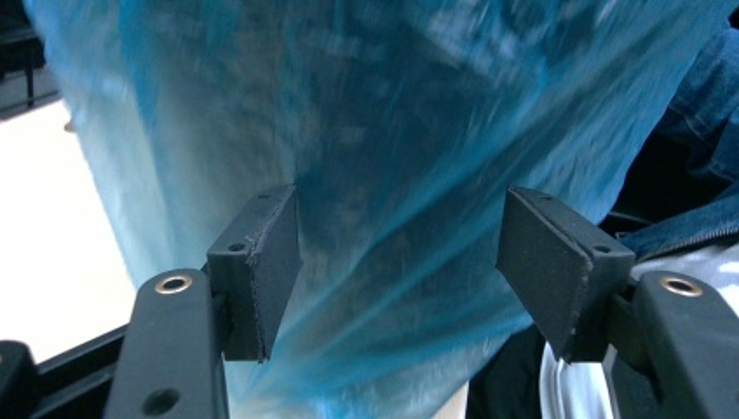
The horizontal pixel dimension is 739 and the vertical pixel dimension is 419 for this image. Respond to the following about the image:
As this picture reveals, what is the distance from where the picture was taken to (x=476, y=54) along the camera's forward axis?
0.116 metres

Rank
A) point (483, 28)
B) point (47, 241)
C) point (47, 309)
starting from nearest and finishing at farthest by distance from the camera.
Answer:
point (483, 28), point (47, 309), point (47, 241)

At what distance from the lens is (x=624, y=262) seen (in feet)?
0.234

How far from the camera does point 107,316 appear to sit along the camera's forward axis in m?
0.279

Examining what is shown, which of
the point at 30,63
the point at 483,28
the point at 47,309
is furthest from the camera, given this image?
the point at 30,63

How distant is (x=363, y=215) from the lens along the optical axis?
0.137 meters

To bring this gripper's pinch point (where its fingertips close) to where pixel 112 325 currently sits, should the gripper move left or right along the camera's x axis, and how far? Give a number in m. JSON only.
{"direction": "left", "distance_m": 0.198}

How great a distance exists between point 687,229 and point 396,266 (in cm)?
34.8

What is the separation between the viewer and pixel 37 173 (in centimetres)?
39.8

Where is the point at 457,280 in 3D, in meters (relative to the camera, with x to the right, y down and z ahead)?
(0.035, 0.028, 0.152)

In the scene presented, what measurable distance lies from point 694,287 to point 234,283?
0.084m

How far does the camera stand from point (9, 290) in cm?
28.6

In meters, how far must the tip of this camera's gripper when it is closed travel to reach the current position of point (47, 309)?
0.306

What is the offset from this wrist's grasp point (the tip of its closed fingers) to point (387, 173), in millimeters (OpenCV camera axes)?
(-3, -20, 17)

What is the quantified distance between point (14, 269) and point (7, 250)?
2.8 centimetres

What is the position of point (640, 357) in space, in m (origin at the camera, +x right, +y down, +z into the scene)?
(0.046, 0.025, 0.064)

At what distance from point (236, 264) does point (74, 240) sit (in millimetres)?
352

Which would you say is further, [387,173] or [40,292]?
[40,292]

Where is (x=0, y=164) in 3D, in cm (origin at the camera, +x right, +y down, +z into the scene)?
(-39.5, -4.8, 40.3)

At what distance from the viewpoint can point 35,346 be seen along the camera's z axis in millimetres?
257

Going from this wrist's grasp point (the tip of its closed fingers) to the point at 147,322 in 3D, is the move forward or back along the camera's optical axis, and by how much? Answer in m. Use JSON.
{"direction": "back", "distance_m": 0.053}

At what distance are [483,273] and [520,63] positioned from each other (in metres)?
0.079

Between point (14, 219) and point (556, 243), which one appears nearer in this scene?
point (556, 243)

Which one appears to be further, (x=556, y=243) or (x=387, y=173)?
(x=387, y=173)

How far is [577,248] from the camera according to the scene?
75mm

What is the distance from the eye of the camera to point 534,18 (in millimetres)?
113

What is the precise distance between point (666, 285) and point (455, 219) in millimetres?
78
